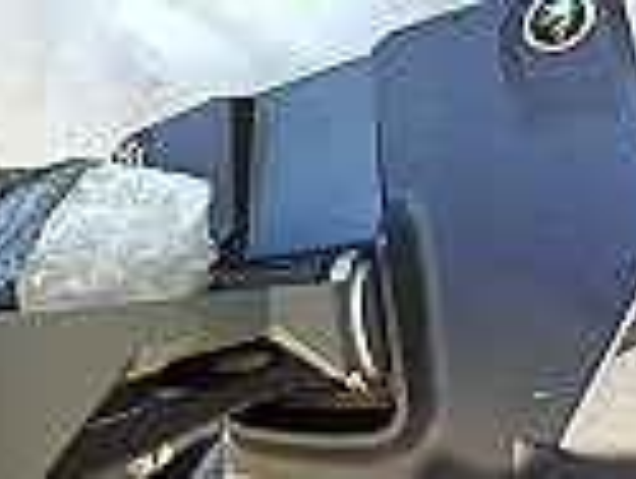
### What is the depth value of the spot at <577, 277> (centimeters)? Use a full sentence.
The z-distance from the camera to the spot at <577, 277> is 36.4 cm.

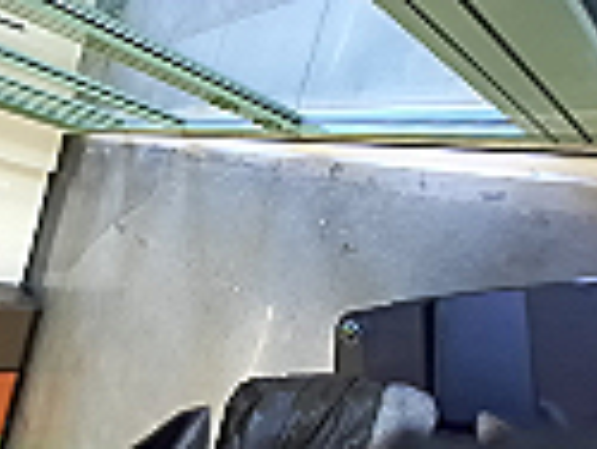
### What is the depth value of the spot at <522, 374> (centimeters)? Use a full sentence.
The z-distance from the camera to the spot at <522, 374> is 74.5 cm.

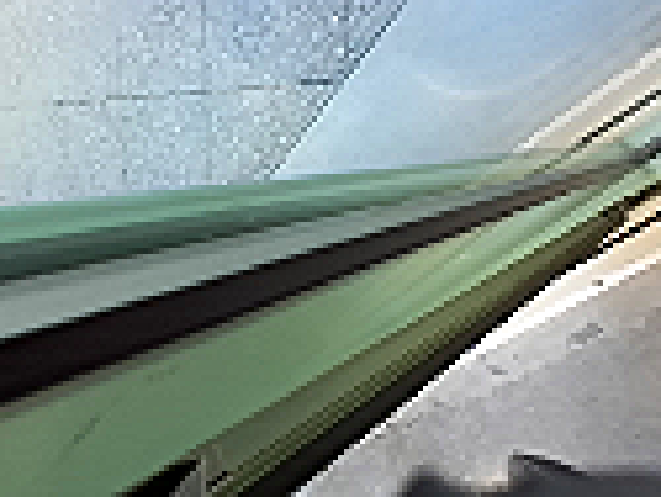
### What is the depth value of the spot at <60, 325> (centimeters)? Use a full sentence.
The z-distance from the camera to the spot at <60, 325> is 13.7 cm.

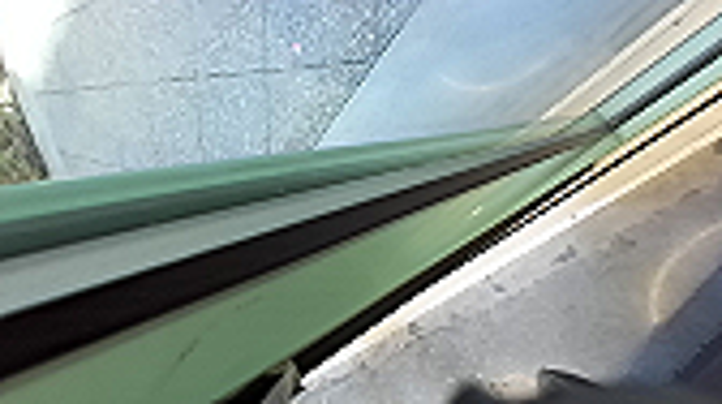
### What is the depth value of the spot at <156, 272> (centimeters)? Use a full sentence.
The z-distance from the camera to the spot at <156, 272> is 13.2 cm.

